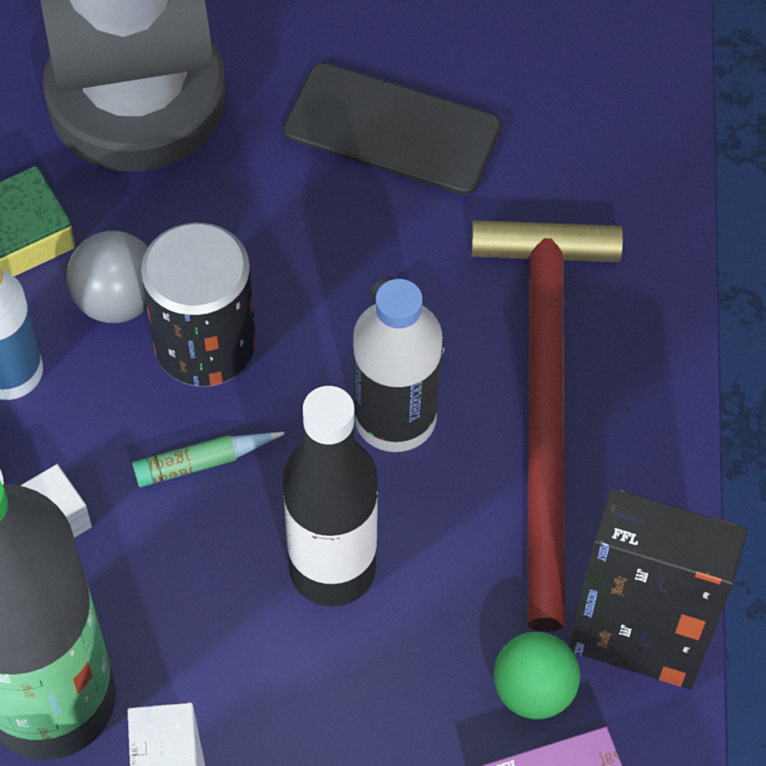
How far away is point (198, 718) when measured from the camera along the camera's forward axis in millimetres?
1392

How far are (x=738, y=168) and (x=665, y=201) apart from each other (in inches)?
41.18

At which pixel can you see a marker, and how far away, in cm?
(198, 457), 146.6 cm

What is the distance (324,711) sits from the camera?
1.40m

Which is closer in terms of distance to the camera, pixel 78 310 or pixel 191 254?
pixel 191 254

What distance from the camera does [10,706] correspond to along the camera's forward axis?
1291 mm

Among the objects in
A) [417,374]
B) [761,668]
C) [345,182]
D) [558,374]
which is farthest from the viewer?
[761,668]

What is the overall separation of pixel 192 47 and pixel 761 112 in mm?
1298

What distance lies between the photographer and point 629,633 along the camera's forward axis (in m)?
1.36

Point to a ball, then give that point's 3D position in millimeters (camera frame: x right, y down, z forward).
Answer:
[108,276], at (-195, -75, 1485)

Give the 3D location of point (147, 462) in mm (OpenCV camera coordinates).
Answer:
(-164, 55, 1464)

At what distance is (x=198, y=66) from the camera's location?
60.40 inches

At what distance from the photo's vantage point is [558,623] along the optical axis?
1410mm

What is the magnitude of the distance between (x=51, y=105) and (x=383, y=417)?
374 mm

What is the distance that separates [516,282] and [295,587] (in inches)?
11.57

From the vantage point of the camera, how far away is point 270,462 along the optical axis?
148.5 cm

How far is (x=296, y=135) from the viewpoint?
161.1 cm

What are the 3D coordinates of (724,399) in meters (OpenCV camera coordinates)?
(0.399, 0.019, 2.450)

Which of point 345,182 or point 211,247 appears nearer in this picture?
point 211,247
